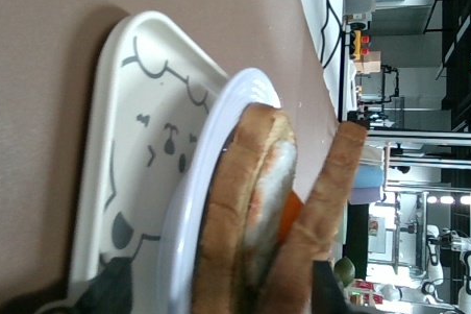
Where in the image do you see a plate, and how far from the camera (in m)? Answer: (203, 144), 0.16 m
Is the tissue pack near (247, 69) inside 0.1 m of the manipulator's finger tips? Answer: can't see any tissue pack
